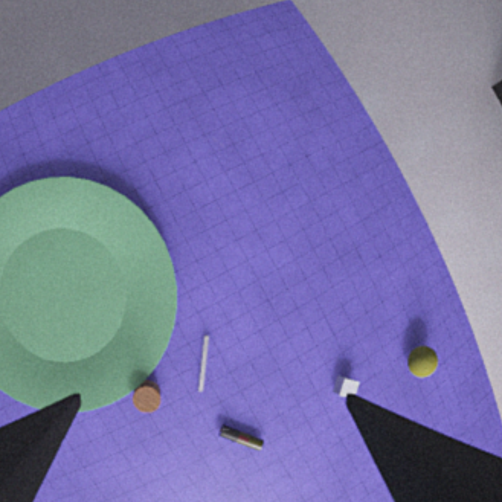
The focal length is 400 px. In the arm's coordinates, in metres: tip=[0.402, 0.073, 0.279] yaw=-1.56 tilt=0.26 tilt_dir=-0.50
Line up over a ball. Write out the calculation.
Ball: at (423, 360)
Going straight down, the gripper lands at: (176, 325)
Error right in the picture: about 0.283 m
Error up in the picture: about -0.053 m
Picture right, in the arm's axes = (cos(yaw), sin(yaw)) = (cos(-1.56), sin(-1.56)) = (0.011, -1.000)
Picture up, in the arm's axes = (-sin(yaw), cos(yaw)) = (1.000, 0.011)
Move = error right * picture right + error up * picture up = 0.283 * (0.011, -1.000) + (-0.053) * (1.000, 0.011) = (-0.050, -0.284) m
Goal = tip + move = (0.402, 0.073) + (-0.050, -0.284) = (0.352, -0.211) m
Distance to move = sqrt((-0.050)^2 + (-0.284)^2) = 0.288 m
Lined up already (within 0.02 m)? 0.288 >= 0.02, so no
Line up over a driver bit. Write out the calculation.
Driver bit: at (203, 363)
Going straight down, the gripper lands at: (176, 325)
Error right in the picture: about 0.029 m
Error up in the picture: about -0.041 m
Picture right, in the arm's axes = (cos(yaw), sin(yaw)) = (cos(-1.56), sin(-1.56)) = (0.011, -1.000)
Picture up, in the arm's axes = (-sin(yaw), cos(yaw)) = (1.000, 0.011)
Move = error right * picture right + error up * picture up = 0.029 * (0.011, -1.000) + (-0.041) * (1.000, 0.011) = (-0.041, -0.029) m
Goal = tip + move = (0.402, 0.073) + (-0.041, -0.029) = (0.361, 0.044) m
Distance to move = sqrt((-0.041)^2 + (-0.029)^2) = 0.050 m
Lined up already (within 0.02 m)? 0.050 >= 0.02, so no
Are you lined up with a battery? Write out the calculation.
Battery: at (241, 437)
Going straight down, the gripper lands at: (176, 325)
Error right in the picture: about 0.069 m
Error up in the picture: about -0.125 m
Picture right, in the arm's axes = (cos(yaw), sin(yaw)) = (cos(-1.56), sin(-1.56)) = (0.011, -1.000)
Picture up, in the arm's axes = (-sin(yaw), cos(yaw)) = (1.000, 0.011)
Move = error right * picture right + error up * picture up = 0.069 * (0.011, -1.000) + (-0.125) * (1.000, 0.011) = (-0.124, -0.070) m
Goal = tip + move = (0.402, 0.073) + (-0.124, -0.070) = (0.278, 0.003) m
Distance to move = sqrt((-0.124)^2 + (-0.070)^2) = 0.142 m
Lined up (within 0.02 m)? 0.142 >= 0.02, so no
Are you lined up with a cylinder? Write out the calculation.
Cylinder: at (147, 397)
Going straight down, the gripper lands at: (176, 325)
Error right in the picture: about -0.031 m
Error up in the picture: about -0.072 m
Picture right, in the arm's axes = (cos(yaw), sin(yaw)) = (cos(-1.56), sin(-1.56)) = (0.011, -1.000)
Picture up, in the arm's axes = (-sin(yaw), cos(yaw)) = (1.000, 0.011)
Move = error right * picture right + error up * picture up = -0.031 * (0.011, -1.000) + (-0.072) * (1.000, 0.011) = (-0.072, 0.030) m
Goal = tip + move = (0.402, 0.073) + (-0.072, 0.030) = (0.330, 0.103) m
Distance to move = sqrt((-0.072)^2 + 0.030^2) = 0.078 m
Lined up (within 0.02 m)? 0.078 >= 0.02, so no
